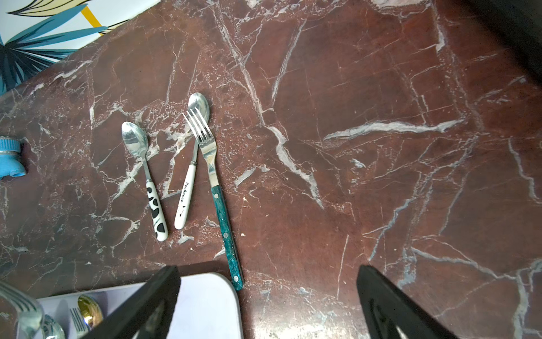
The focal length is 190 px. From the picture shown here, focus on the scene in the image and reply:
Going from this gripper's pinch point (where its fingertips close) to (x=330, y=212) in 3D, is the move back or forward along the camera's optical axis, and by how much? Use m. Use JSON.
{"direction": "forward", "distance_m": 0.113}

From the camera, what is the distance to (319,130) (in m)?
0.227

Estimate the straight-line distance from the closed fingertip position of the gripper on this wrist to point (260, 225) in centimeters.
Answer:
13.4

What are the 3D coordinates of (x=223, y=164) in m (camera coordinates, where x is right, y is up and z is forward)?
(-0.058, 0.002, 0.257)

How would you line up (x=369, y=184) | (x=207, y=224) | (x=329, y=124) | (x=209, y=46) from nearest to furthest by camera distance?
(x=369, y=184)
(x=329, y=124)
(x=207, y=224)
(x=209, y=46)

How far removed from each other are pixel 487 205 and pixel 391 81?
14.2cm

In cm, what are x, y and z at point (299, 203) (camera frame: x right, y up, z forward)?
(3.8, -4.0, 21.9)

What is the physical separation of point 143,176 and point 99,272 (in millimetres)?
149

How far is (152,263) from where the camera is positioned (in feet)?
0.862

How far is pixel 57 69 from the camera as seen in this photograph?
0.418 metres

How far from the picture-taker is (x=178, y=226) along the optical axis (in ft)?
0.798

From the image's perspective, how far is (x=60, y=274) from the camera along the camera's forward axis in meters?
0.310

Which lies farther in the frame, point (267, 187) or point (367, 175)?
point (267, 187)

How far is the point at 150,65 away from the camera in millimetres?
332

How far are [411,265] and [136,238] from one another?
342mm

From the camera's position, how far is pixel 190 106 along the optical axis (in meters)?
0.266

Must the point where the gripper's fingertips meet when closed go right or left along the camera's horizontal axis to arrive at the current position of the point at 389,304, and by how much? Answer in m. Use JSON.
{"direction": "right", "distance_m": 0.045}

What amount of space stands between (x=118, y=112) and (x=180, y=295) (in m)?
0.300

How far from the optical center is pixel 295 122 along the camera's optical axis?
23.7cm

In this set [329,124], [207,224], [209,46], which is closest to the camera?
[329,124]

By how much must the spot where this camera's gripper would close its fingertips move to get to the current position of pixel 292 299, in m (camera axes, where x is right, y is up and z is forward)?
(0.027, -0.082, 0.109)

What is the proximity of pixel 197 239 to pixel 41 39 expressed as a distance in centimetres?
54.2

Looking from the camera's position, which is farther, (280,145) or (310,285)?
(280,145)

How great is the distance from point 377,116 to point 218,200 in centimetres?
20.6

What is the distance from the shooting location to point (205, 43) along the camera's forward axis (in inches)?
11.93

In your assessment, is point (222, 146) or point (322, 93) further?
point (222, 146)

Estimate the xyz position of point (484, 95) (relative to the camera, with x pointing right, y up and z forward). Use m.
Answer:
(0.213, 0.064, 0.185)
